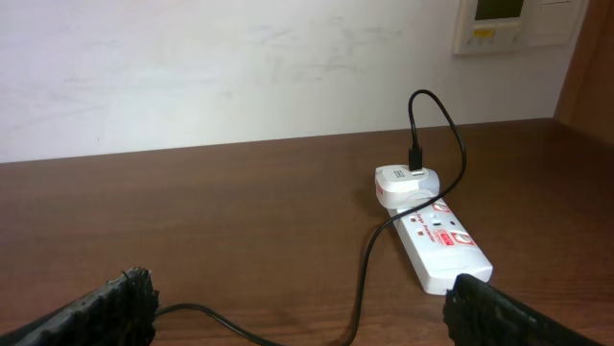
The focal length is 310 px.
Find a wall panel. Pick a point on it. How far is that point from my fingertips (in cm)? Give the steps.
Where the fingertips would meet: pixel (303, 286), depth ≈ 9.5 cm
Wall panel: pixel (499, 23), depth ≈ 53.5 cm
Forward = object depth − fingertip depth = 53.5 − 9.5 = 44.0 cm
Right of the fingertips ≈ 33.9 cm
Down from the fingertips ≈ -29.2 cm
Straight-line distance = √(forward² + right² + down²) = √(44.0² + 33.9² + (-29.2)²) = 62.8 cm
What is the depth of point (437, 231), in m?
0.324
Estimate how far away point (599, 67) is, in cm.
54.5
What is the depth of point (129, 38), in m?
0.517
